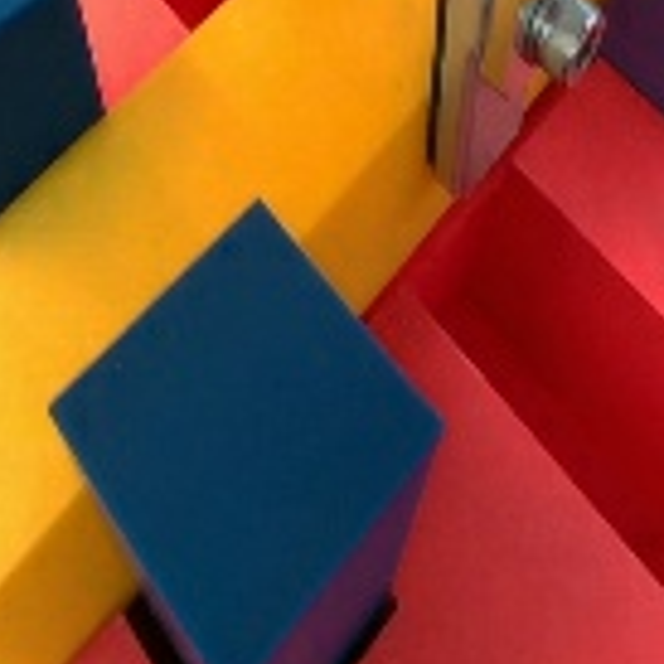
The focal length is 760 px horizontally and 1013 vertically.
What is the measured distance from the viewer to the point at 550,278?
0.564 ft

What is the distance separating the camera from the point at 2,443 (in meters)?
0.102

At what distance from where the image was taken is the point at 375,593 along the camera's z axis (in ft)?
0.358

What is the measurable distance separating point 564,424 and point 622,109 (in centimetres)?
6.0

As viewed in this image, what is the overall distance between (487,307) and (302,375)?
4.80 inches

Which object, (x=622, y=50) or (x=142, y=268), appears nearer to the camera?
(x=142, y=268)

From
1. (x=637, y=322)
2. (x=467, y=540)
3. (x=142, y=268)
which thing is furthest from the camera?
(x=637, y=322)

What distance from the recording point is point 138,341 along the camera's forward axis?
0.084 metres

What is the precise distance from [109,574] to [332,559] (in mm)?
54

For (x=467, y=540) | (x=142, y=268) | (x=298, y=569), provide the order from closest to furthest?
1. (x=298, y=569)
2. (x=142, y=268)
3. (x=467, y=540)

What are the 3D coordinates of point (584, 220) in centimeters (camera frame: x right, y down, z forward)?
(5.3, -1.8, 15.8)

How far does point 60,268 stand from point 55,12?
0.028 meters

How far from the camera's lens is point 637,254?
0.155 meters

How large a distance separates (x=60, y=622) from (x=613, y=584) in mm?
89

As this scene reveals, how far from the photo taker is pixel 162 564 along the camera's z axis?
7.6 centimetres

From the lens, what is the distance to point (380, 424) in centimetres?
8.2

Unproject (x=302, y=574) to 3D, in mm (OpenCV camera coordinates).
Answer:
(-3, 18, 77)

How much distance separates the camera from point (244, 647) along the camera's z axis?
0.243ft

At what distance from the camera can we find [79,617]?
0.118 m

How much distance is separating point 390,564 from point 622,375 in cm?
8.8

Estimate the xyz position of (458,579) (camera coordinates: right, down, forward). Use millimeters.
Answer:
(21, 31, 131)

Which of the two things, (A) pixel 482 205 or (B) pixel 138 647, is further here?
(A) pixel 482 205

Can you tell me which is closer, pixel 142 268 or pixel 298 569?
pixel 298 569
